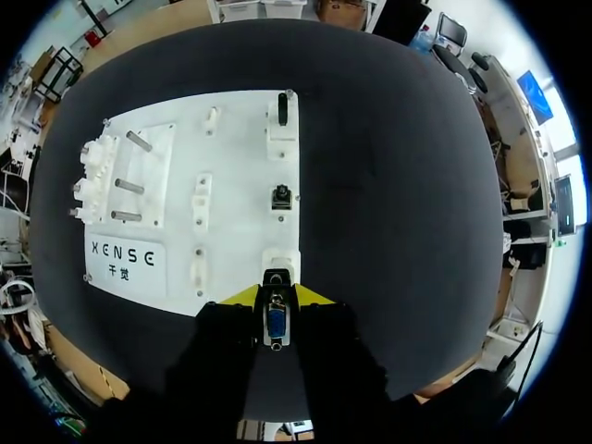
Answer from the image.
Tell me the distance from the camera to the surface at (129, 192).
About 170 millimeters from the camera.
Tell me the distance from the camera to the surface at (249, 157).
About 185 millimeters from the camera.
Tell me the distance from the camera to the surface at (208, 84).
About 201 millimeters from the camera.
Tell me the distance from the camera to the surface at (367, 74).
About 215 millimeters from the camera.
Tell me the distance from the camera to the surface at (298, 240).
About 180 millimeters from the camera.
Tell me the distance from the camera to the surface at (376, 208).
About 196 millimeters from the camera.
